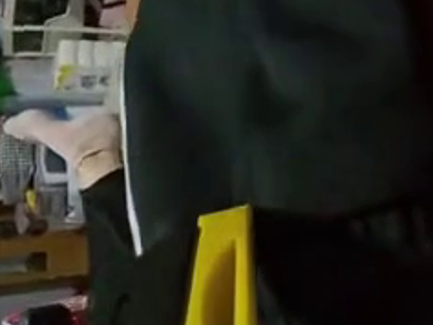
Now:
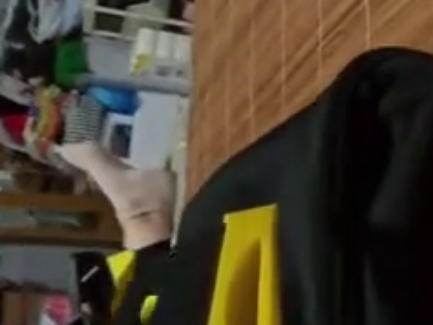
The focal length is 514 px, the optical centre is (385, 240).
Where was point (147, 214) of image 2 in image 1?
[96, 155]
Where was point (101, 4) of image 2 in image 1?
[18, 24]
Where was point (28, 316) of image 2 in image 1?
out of view
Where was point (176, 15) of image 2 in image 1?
[92, 23]
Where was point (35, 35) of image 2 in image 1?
out of view
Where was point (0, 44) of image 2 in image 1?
out of view
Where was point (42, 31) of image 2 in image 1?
out of view
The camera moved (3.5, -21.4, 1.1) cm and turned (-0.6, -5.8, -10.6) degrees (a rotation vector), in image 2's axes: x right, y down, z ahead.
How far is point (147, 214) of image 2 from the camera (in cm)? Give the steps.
In image 1: (96, 155)
Lens distortion: too large to triangulate
Depth ≈ 90.0 cm
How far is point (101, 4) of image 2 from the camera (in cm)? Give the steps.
In image 1: (18, 24)
Lens distortion: too large to triangulate
Depth ≈ 218.8 cm
